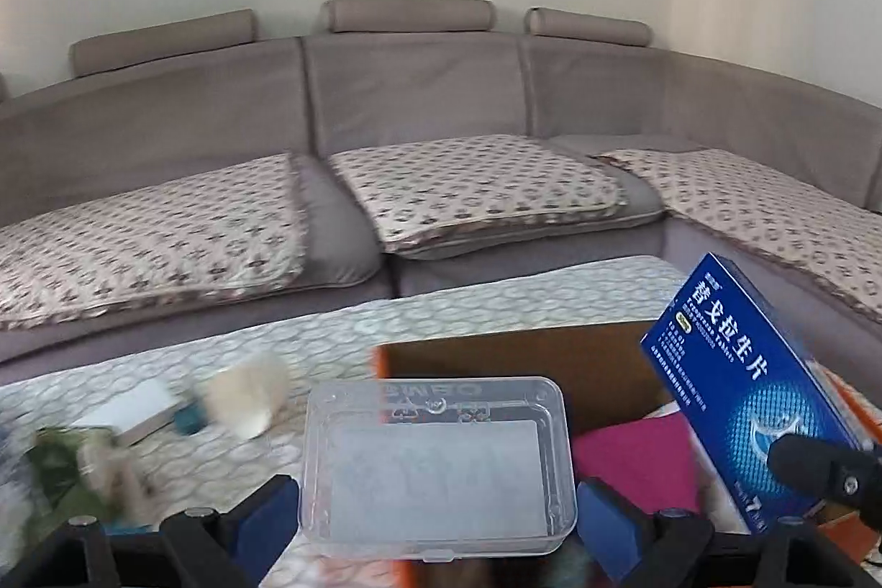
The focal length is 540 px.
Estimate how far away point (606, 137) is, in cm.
159.2
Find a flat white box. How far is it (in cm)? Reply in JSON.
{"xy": [142, 418], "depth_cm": 35.3}
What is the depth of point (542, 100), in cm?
153.0
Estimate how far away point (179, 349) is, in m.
0.443
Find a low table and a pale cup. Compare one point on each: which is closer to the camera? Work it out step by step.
Low table: at (316, 344), depth ~ 45.5 cm
Pale cup: at (247, 401), depth ~ 34.9 cm
Depths: 34.9 < 45.5
Answer: pale cup
